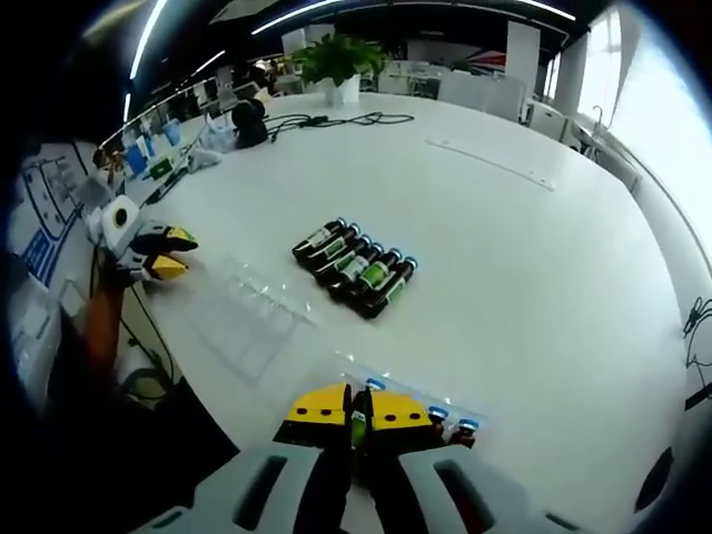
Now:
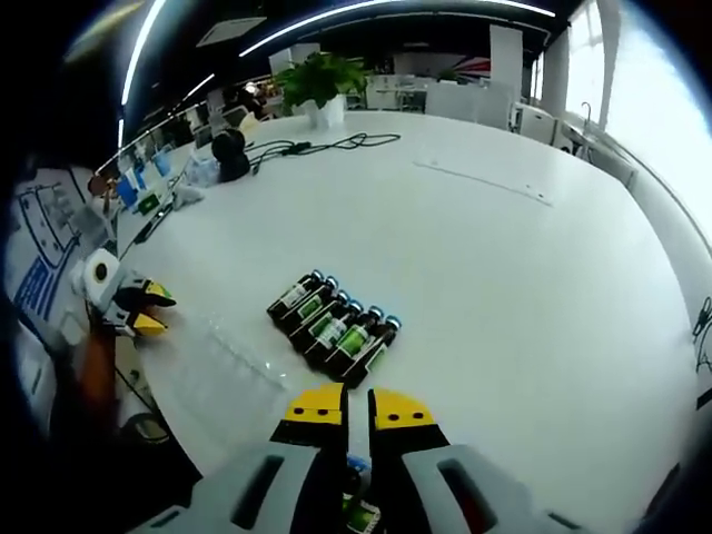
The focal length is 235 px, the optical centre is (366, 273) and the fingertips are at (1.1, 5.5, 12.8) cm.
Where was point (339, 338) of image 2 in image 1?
[362, 272]
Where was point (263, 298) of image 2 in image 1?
[285, 243]
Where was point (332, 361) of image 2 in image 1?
[355, 291]
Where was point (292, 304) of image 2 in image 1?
[317, 244]
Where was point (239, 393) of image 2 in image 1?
[262, 327]
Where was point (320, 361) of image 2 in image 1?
[344, 292]
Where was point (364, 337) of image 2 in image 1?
[385, 272]
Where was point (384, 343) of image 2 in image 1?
[403, 278]
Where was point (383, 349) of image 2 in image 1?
[402, 283]
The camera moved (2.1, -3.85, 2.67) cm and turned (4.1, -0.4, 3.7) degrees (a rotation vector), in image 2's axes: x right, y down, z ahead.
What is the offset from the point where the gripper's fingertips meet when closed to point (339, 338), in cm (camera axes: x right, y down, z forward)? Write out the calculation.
In image 1: (362, 272)
Lens distortion: small
Corrected for the turn = (362, 272) rotated by (-4.1, 0.4, -3.7) degrees = (364, 289)
Parallax in y = 289 - 338 = -49 px
Pixels from centre = 289 - 273 = 16 px
Depth = (focal length * move down - pixels from centre * move ahead) / parallax = (235 * (-3.85) - 16 * 2.67) / (-49) = (-904.75 - 42.72) / (-49) = -947.47 / (-49) = 19.3 cm
Right of the camera: about -2.3 cm
Down from the camera: about 5.6 cm
From the fingertips = (right, down, depth) - fingertips = (-2.3, 5.6, 19.3) - (1.1, 5.5, 12.8) = (-3.4, 0.1, 6.5) cm
Would closing now pinch that exact spot? no
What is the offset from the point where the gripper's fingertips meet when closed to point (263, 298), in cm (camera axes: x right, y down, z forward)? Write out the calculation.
In image 1: (285, 243)
Lens distortion: too large to triangulate
Depth by eye: about 24.2 cm
Right of the camera: about -11.5 cm
Down from the camera: about 2.8 cm
From the fingertips = (right, down, depth) - fingertips = (-11.5, 2.8, 24.2) - (1.1, 5.5, 12.8) = (-12.6, -2.7, 11.4) cm
Would closing now pinch that exact spot? no
